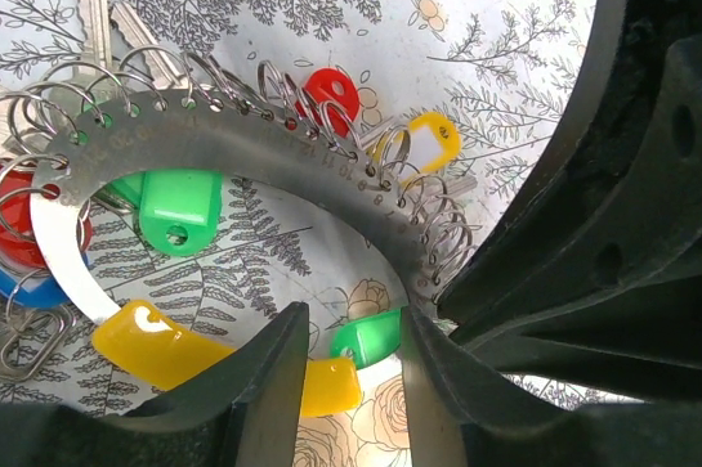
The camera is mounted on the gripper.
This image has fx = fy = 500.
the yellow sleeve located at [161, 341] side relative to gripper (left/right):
left
